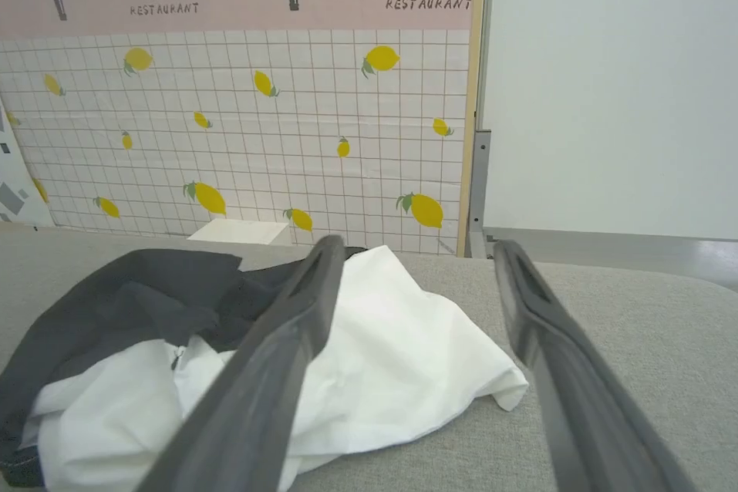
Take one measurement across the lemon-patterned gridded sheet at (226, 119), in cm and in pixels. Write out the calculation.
Actual size ≈ 47.3 cm
Edge pixels: (226, 32), (226, 217)
Apparent size = 217 − 32 = 185 px
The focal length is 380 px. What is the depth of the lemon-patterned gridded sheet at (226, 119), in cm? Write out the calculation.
Depth = focal length × actual size ÷ apparent size = 380 × 47.3 ÷ 185 = 97.2 cm
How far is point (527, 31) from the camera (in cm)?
92.5
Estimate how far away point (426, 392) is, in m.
0.252
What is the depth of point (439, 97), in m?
0.842
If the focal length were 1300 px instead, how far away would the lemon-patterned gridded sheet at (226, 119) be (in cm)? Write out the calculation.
Depth = focal length × actual size ÷ apparent size = 1300 × 47.3 ÷ 185 = 332.4 cm
